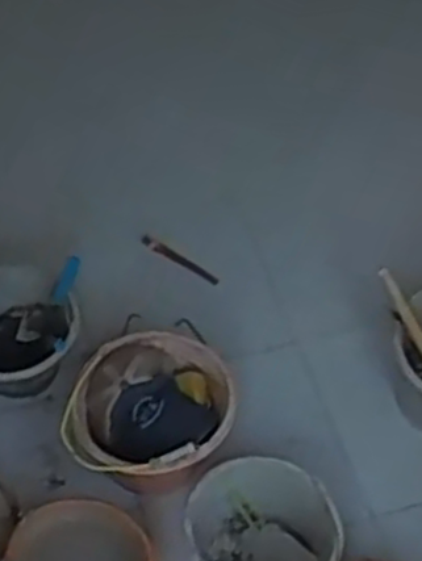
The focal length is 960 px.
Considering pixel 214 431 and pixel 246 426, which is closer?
pixel 214 431

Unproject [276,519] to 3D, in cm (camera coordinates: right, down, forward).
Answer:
(10.9, 39.4, 154.8)

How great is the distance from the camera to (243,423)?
1.823 m

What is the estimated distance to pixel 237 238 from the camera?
6.739 ft

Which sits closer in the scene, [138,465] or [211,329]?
[138,465]

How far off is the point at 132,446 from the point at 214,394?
7.19 inches

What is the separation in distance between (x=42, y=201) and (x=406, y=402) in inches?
35.60

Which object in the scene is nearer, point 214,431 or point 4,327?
point 214,431

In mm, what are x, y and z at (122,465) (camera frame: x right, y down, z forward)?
(-141, 297, 1505)

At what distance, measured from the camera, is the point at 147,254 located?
199.0 centimetres

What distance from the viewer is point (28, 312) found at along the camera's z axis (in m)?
1.821

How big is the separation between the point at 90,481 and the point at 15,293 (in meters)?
0.405

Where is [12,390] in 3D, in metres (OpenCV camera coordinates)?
(-0.358, 0.199, 1.699)

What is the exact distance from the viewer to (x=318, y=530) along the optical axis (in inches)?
60.19

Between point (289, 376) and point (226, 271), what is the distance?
266mm

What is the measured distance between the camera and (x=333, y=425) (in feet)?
5.943

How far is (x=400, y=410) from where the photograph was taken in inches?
70.11

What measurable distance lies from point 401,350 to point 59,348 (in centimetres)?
58.7

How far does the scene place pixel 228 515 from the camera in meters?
1.570

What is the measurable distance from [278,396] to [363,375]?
6.45 inches

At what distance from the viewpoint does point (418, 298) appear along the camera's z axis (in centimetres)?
168.7
